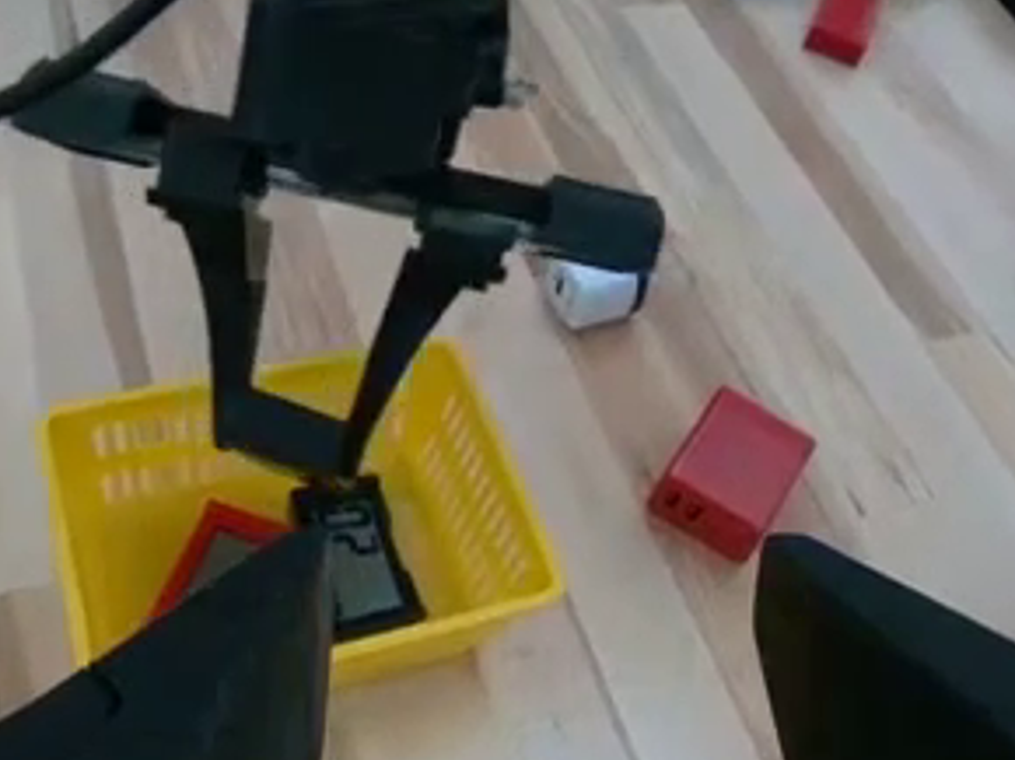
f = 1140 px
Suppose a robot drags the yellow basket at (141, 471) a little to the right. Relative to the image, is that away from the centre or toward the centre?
toward the centre

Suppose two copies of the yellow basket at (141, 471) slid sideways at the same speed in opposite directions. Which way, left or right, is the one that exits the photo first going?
left

